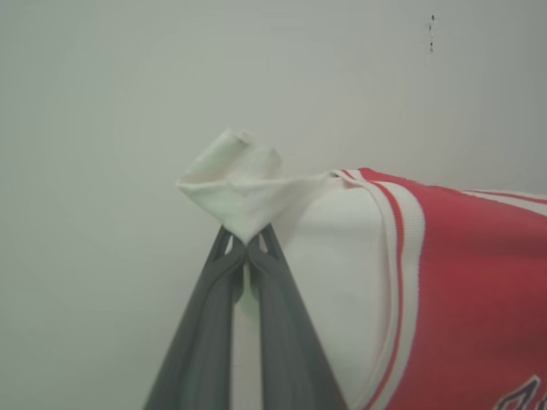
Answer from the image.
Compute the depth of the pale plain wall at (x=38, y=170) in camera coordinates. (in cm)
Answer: 27 cm
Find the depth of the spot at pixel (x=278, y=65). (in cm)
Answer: 31 cm
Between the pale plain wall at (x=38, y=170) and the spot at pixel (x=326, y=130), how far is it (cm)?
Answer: 33 cm
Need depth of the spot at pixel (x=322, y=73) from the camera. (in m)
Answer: 0.33 m
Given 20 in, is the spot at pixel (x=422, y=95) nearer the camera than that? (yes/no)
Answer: yes
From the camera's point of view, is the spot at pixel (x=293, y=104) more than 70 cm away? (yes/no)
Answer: no
